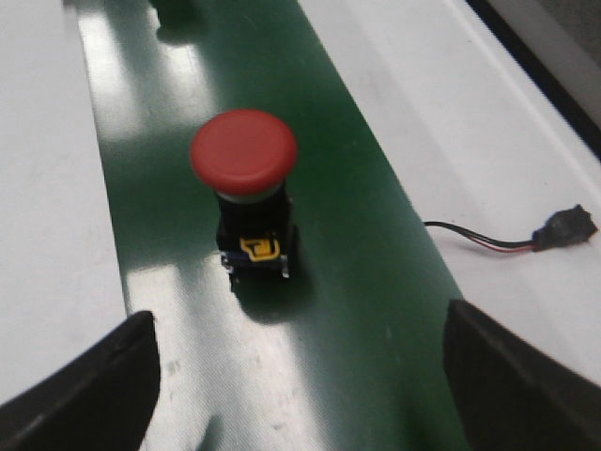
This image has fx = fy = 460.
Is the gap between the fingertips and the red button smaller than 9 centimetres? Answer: yes
